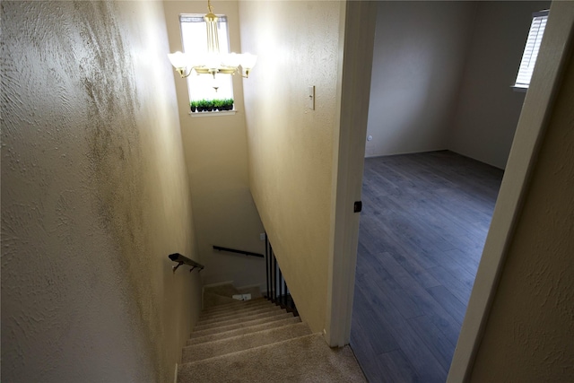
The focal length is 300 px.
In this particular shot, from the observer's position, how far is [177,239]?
2684mm

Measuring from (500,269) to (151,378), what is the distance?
1327 millimetres

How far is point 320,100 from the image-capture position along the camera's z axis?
155 centimetres

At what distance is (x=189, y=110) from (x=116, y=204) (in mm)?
3811

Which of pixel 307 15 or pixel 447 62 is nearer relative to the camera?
pixel 307 15

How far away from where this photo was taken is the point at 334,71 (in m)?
1.33

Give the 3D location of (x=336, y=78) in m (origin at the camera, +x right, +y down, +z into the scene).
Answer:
(0.22, -0.49, 1.30)

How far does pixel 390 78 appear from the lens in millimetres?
5488

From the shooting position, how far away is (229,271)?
596 centimetres

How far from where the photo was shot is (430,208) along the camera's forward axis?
12.3 feet

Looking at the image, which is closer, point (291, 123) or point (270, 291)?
point (291, 123)

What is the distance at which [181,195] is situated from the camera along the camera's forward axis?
3426 mm

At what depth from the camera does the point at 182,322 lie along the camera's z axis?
2459mm

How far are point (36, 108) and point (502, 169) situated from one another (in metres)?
5.93

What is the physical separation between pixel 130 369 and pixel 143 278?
394 millimetres

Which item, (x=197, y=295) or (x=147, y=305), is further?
(x=197, y=295)

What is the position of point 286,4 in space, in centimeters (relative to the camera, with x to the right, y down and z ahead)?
(0, -123, 196)

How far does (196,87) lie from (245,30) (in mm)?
1179

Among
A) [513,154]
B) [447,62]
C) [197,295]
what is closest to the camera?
[513,154]

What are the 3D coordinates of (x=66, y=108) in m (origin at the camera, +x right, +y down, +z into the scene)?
(-0.53, -0.20, 0.73)

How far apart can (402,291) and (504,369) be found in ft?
5.68

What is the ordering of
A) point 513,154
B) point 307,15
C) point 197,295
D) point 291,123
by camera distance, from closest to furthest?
point 513,154 → point 307,15 → point 291,123 → point 197,295

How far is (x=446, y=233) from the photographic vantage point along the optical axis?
318cm
